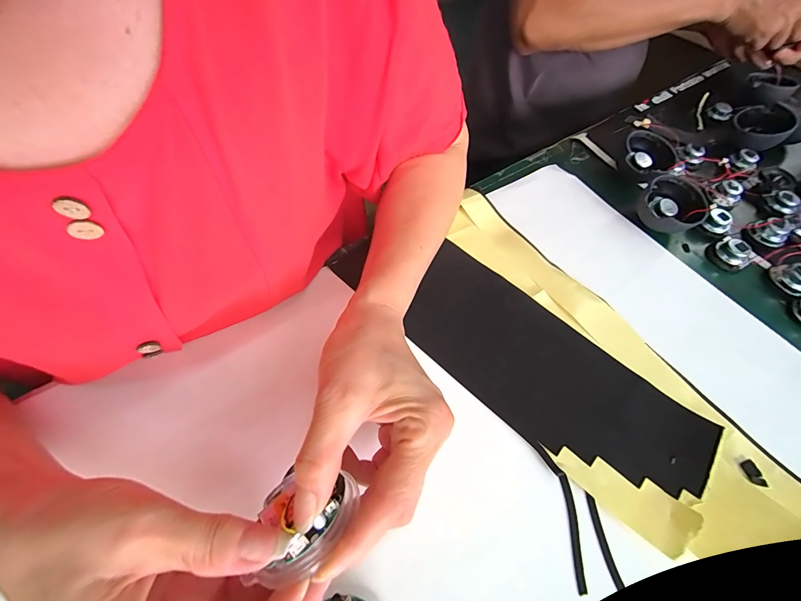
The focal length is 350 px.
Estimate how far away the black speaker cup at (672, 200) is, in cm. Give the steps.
Opposite edges: (636, 204), (708, 204)
Real size ≈ 7.7 cm
Apparent size = 708 − 636 = 72 px
Depth = focal length × real size ÷ apparent size = 350 × 7.7 ÷ 72 = 37.4 cm
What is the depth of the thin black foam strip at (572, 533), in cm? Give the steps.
Opposite edges: (564, 473), (584, 595)
Real size ≈ 7.9 cm
Apparent size = √((584 − 564)² + (595 − 473)²) = 124 px
Depth = focal length × real size ÷ apparent size = 350 × 7.9 ÷ 124 = 22.3 cm
